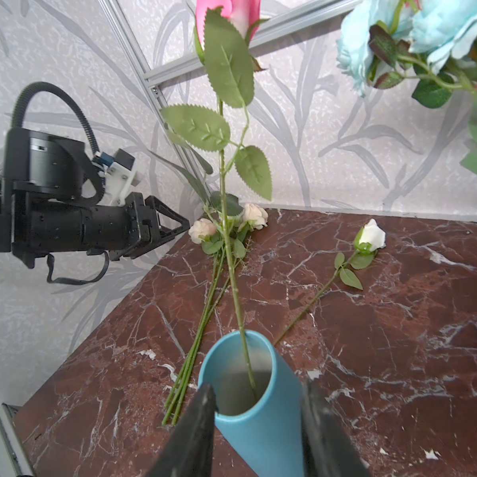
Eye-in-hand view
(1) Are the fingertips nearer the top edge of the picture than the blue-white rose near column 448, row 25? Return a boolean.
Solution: False.
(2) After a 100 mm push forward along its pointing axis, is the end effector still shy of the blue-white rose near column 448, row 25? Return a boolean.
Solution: True
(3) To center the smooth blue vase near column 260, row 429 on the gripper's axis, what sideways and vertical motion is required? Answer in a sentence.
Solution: The gripper should go 7 mm right and 124 mm down.
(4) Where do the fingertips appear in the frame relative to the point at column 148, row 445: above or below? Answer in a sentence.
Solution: The fingertips appear above the point at column 148, row 445 in the frame.
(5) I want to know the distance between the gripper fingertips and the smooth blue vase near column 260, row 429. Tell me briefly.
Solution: 138 mm from the fingertips.
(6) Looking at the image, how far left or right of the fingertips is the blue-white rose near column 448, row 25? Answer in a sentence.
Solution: It's 139 mm right.
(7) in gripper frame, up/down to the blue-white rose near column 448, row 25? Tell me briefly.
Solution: Estimate: 129 mm up.
